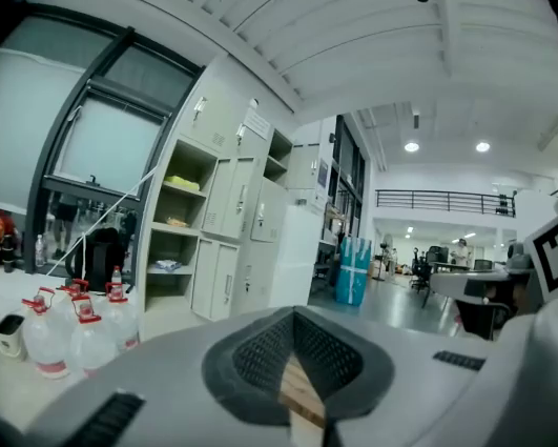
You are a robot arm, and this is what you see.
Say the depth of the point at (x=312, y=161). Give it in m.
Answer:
Around 1.21 m.
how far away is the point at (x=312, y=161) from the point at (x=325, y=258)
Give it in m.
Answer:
roughly 1.75 m
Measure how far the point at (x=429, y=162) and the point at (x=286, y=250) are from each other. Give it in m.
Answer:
About 7.78 m apart.
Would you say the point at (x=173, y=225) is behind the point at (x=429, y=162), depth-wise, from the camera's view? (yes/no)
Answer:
No.
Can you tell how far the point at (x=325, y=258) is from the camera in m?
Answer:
Estimated at 2.51 m.
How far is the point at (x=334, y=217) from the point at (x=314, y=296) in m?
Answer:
approx 1.67 m
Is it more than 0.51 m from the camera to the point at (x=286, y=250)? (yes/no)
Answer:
Yes.
